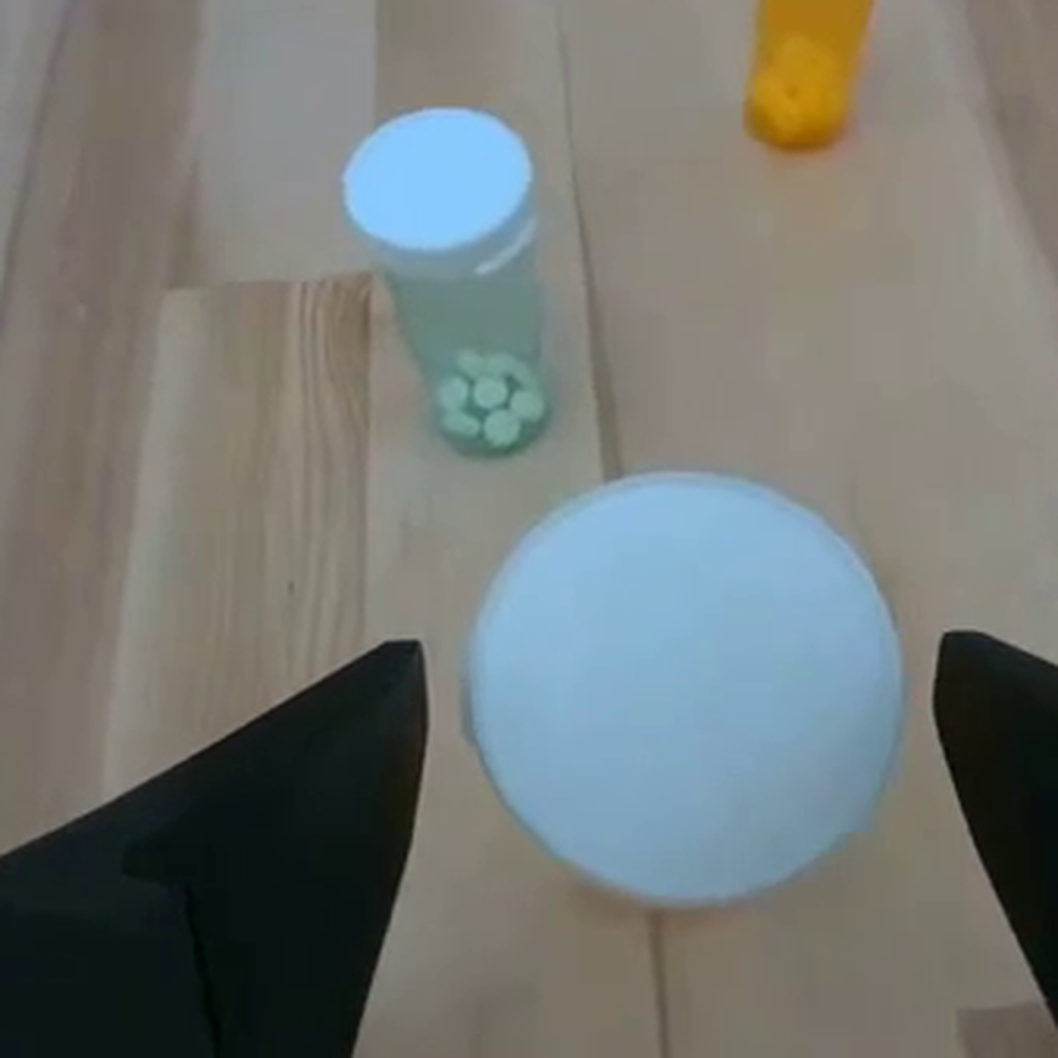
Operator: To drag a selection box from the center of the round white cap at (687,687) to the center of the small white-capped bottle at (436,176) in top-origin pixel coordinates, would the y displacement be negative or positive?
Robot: Negative
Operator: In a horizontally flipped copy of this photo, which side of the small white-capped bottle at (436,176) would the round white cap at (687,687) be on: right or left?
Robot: Left
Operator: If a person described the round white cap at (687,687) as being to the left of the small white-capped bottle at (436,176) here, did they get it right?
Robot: No
